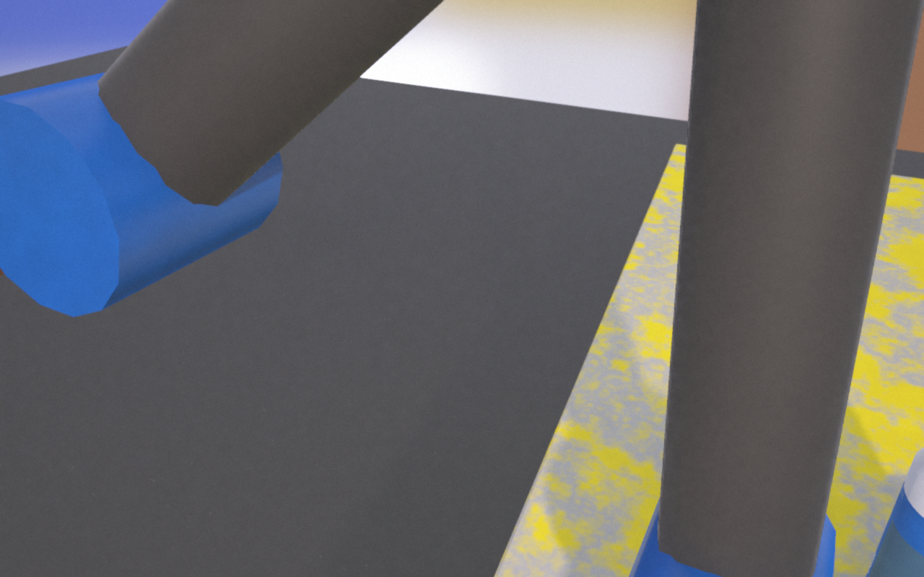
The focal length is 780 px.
Distance of the spot at pixel x=712, y=346 from camera < 100 mm? Write 1 for yes and 0 for no.
Answer: 0
Distance of the spot at pixel x=655, y=466 from camera < 400 mm? Write 1 for yes and 0 for no.
Answer: 0
Distance of the spot at pixel x=651, y=533 from camera < 700 mm? Write 1 for yes and 0 for no.
Answer: 1
Distance of the spot at pixel x=193, y=560 from camera < 910 mm? Write 1 for yes and 0 for no.
Answer: 0
